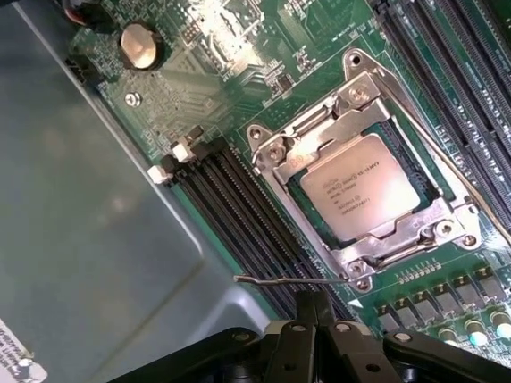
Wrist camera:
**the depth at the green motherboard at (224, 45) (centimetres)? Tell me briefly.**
The camera is separated from the green motherboard at (224, 45) by 16.0cm.

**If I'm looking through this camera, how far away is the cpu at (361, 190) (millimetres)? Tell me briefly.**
The camera is separated from the cpu at (361, 190) by 157mm.

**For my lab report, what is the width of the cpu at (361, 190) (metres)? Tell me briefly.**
The breadth of the cpu at (361, 190) is about 0.043m.

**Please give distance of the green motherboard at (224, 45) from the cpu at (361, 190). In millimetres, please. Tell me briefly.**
Between the green motherboard at (224, 45) and the cpu at (361, 190), the distance is 90mm.

